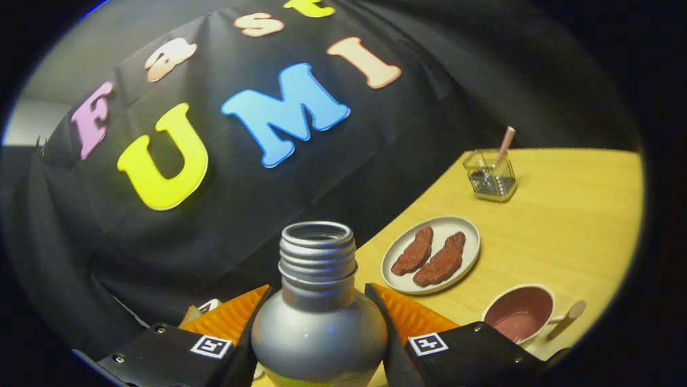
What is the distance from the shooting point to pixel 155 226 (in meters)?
0.469

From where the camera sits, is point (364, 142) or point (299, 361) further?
point (364, 142)

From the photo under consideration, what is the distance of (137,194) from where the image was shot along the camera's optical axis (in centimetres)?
45.0

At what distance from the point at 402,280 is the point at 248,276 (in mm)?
445

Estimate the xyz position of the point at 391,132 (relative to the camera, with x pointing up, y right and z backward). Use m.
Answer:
(0.225, 0.159, -0.680)

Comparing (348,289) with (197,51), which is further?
(197,51)

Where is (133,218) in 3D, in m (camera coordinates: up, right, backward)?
(-0.082, -0.633, -0.442)

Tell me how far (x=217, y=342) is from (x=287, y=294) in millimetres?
39

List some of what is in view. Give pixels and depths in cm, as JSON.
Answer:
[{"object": "bottle", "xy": [318, 334], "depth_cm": 6.9}]

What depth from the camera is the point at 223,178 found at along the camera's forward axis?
53.8 centimetres

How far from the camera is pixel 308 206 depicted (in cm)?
60.4

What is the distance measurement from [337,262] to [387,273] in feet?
1.070

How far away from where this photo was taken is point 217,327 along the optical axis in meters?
0.071

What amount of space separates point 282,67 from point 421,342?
785mm

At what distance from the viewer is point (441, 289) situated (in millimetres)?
287

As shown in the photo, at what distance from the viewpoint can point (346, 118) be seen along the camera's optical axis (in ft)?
2.099

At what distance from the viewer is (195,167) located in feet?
1.669

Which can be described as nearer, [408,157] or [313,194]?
[313,194]
